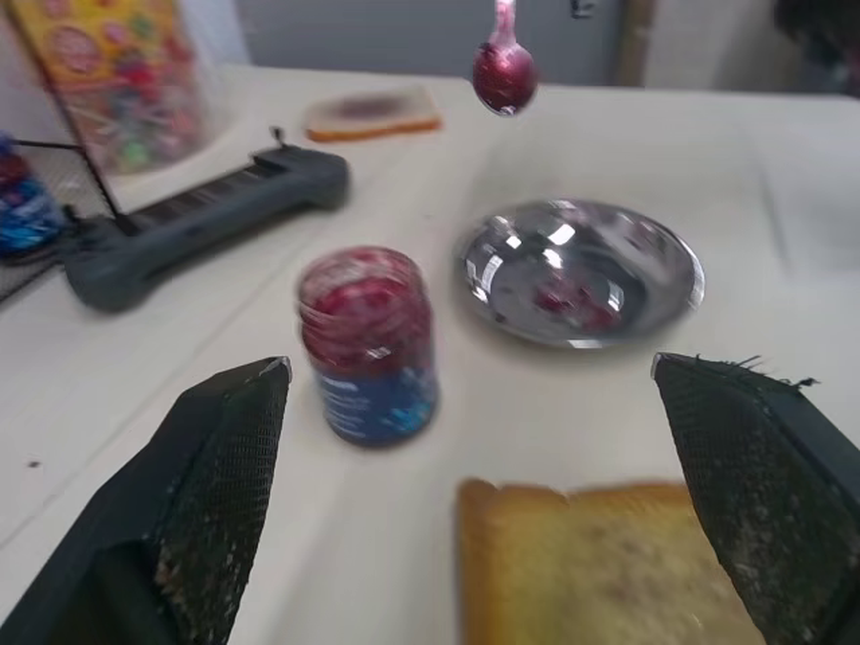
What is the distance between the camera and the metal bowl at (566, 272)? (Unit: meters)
around 0.340 m
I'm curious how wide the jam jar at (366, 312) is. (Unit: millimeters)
around 51 mm
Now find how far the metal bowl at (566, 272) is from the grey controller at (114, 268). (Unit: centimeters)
around 28.9 cm
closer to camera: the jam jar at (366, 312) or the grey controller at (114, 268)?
the jam jar
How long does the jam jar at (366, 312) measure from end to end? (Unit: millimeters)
around 92 mm
